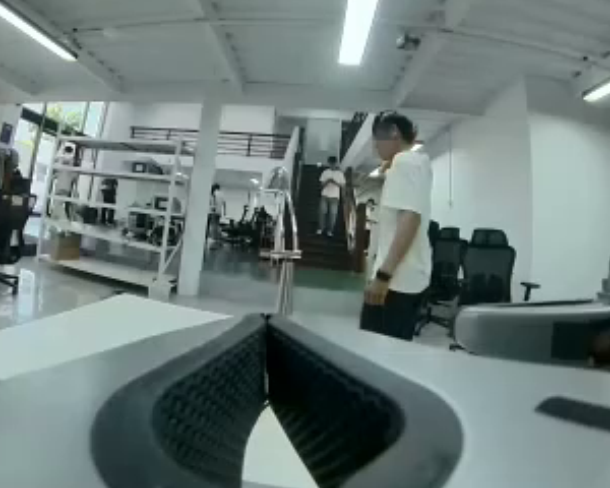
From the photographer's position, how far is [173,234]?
3740 mm

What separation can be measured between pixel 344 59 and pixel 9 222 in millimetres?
3259

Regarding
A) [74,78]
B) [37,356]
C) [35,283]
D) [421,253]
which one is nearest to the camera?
[37,356]

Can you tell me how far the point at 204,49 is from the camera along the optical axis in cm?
270.9

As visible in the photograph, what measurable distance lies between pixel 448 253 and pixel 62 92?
585.6 cm

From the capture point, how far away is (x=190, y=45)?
8.598ft

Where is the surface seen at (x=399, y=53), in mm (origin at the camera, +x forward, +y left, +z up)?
(2680, -1020, 1863)

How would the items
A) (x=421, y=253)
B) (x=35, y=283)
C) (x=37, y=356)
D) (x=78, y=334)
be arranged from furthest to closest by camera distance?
(x=35, y=283)
(x=421, y=253)
(x=78, y=334)
(x=37, y=356)

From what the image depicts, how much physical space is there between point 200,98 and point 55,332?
148.33 inches

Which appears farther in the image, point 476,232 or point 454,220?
point 454,220

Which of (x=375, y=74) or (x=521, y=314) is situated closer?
(x=521, y=314)

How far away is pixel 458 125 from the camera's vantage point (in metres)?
4.225

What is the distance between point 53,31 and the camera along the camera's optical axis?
6.745 feet

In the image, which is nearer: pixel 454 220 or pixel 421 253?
pixel 421 253

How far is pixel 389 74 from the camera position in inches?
122.39

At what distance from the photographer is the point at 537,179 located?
2734mm

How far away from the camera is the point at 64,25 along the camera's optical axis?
2.043 meters

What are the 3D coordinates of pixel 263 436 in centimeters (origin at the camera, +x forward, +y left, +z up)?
(46.5, 5.7, -30.6)

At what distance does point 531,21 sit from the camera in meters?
1.901

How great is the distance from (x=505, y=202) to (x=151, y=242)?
406.6cm

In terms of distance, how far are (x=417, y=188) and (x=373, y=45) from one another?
2043 mm

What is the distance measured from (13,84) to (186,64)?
2951mm

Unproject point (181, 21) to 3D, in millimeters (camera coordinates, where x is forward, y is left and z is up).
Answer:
(2172, 1108, 2018)
